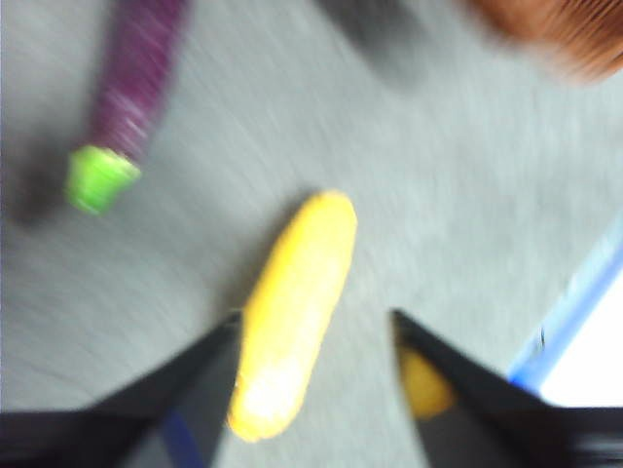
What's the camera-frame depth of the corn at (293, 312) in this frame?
213 mm
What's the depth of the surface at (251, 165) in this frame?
264 mm
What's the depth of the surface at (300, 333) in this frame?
211 mm
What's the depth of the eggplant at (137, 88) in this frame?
225 mm
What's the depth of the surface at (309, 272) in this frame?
223 mm
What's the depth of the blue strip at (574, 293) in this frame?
329 mm
